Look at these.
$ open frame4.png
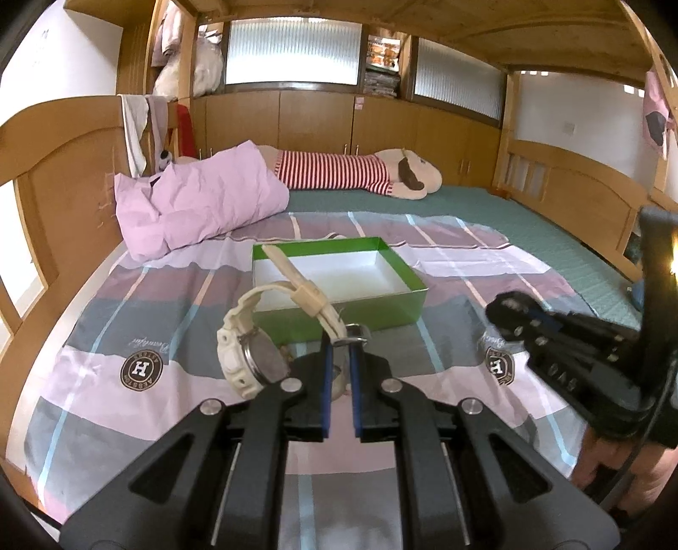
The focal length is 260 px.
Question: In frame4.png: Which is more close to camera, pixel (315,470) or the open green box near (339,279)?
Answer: Pixel (315,470), it seems.

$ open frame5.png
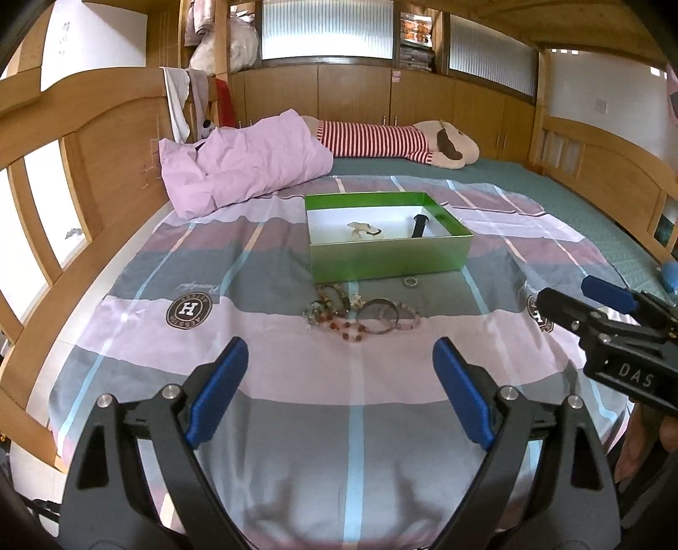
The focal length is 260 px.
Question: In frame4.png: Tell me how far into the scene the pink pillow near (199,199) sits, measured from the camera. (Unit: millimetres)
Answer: Roughly 622 mm from the viewpoint.

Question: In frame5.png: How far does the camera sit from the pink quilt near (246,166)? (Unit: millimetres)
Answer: The pink quilt near (246,166) sits about 661 mm away.

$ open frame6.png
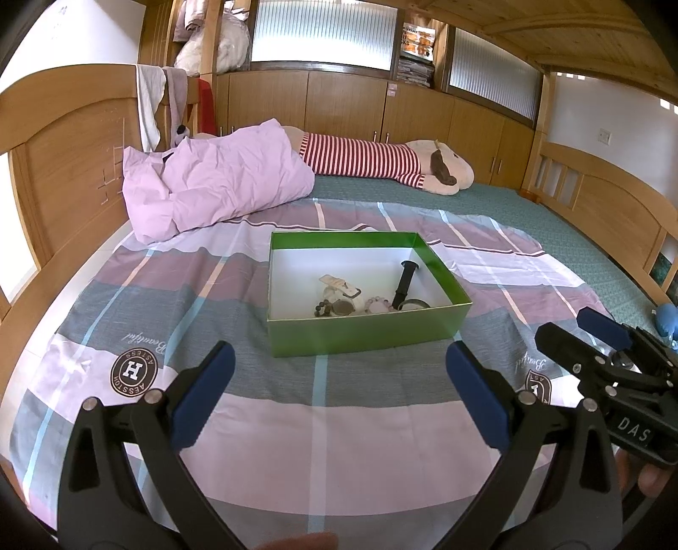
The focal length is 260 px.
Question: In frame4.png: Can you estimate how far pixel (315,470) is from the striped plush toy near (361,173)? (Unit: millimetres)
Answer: Roughly 1111 mm in a straight line.

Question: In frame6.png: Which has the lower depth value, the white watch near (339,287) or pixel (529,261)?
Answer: The white watch near (339,287) is closer.

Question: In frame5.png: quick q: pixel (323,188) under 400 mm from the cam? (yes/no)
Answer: no

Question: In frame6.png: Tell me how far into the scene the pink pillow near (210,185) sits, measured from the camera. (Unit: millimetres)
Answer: It's about 561 mm away.

